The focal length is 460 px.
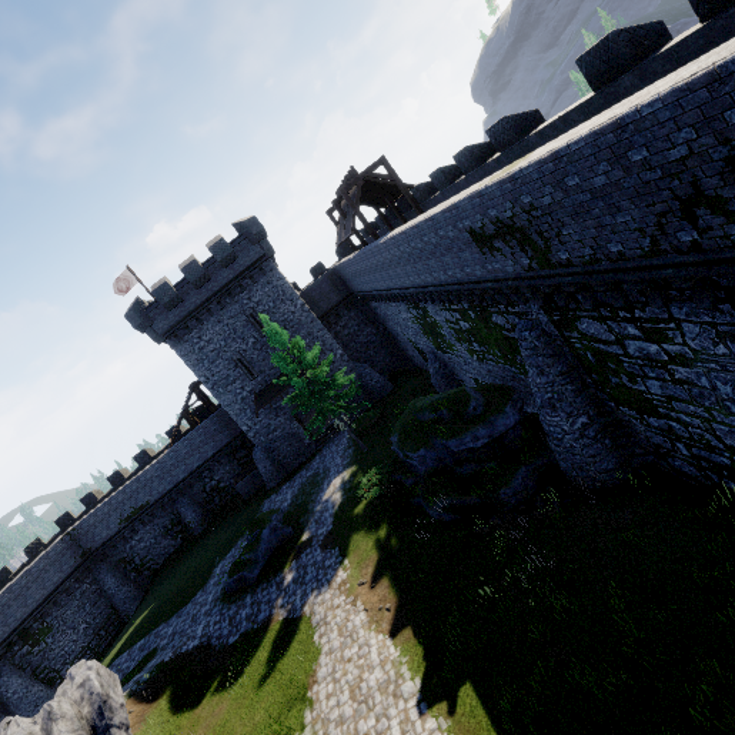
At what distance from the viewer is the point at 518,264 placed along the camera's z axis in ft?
39.4

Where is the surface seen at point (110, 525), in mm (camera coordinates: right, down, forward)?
(-21146, 12907, 36898)

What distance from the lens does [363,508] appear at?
77.6ft

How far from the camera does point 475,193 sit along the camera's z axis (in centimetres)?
1124

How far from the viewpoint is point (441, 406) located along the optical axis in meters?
20.3

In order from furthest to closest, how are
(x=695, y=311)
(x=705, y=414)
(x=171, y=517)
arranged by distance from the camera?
(x=171, y=517), (x=705, y=414), (x=695, y=311)

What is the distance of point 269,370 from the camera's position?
3472 cm

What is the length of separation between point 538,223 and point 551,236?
39 cm

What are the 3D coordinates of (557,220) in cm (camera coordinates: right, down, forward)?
(386, -304, 948)

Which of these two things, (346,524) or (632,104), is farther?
(346,524)

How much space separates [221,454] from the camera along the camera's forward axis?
126ft

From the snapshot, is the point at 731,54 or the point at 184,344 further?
the point at 184,344

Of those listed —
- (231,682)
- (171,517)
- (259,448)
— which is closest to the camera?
(231,682)

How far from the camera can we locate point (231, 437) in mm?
37947

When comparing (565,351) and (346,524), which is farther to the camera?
(346,524)

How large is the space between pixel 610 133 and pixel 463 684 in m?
13.6

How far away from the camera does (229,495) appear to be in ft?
128

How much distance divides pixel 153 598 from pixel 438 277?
101 feet

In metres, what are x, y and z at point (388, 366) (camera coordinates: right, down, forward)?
(1.71, -0.22, 39.72)

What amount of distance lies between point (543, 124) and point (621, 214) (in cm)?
823

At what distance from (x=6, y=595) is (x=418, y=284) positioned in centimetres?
3707

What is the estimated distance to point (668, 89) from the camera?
589 cm

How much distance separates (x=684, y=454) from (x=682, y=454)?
0.06m
